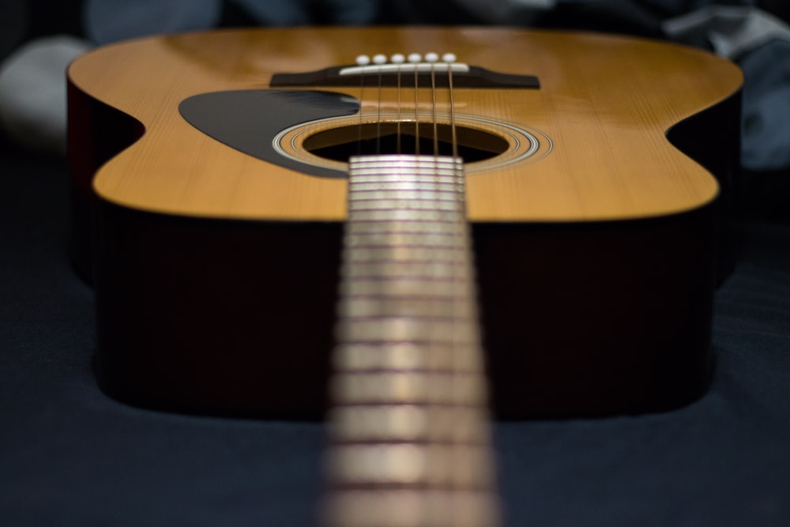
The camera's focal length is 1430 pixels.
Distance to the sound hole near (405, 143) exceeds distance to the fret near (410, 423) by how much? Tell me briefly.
About 25.3 centimeters.
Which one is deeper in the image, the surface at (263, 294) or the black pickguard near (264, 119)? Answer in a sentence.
The black pickguard near (264, 119) is farther.
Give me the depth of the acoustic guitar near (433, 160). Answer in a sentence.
It's roughly 66.6 centimeters from the lens.
